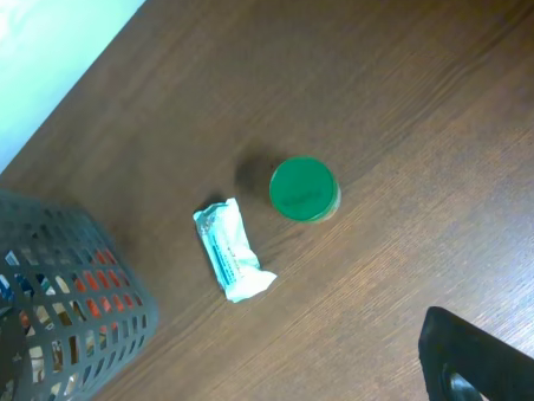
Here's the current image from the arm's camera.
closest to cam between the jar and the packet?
the jar
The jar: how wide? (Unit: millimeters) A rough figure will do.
about 70mm
